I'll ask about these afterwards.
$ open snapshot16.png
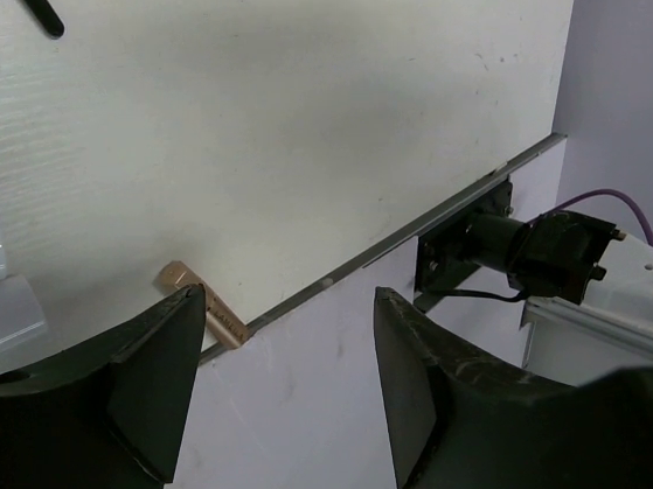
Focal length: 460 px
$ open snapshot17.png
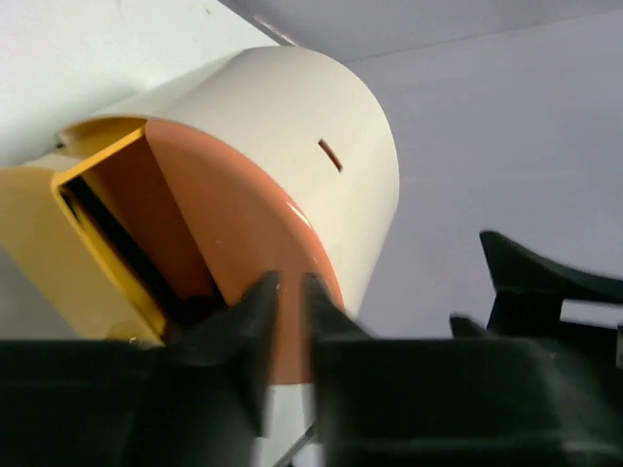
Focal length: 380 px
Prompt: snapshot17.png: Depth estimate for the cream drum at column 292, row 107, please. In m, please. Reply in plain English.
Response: Somewhere near 0.232m.

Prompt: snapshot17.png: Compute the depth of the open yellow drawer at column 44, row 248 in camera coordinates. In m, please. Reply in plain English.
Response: About 0.183m.

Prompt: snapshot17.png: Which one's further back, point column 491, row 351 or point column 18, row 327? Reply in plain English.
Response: That would be point column 18, row 327.

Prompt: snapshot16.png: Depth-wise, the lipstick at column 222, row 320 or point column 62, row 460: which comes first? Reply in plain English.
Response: Point column 62, row 460, it seems.

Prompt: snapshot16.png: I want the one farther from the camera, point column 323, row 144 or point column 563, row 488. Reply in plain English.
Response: Point column 323, row 144.

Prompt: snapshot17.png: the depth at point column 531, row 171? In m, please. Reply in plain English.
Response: About 0.643m.

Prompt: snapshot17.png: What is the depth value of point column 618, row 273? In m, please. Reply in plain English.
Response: About 0.597m from the camera.

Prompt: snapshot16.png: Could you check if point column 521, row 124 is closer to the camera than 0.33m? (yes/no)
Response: no

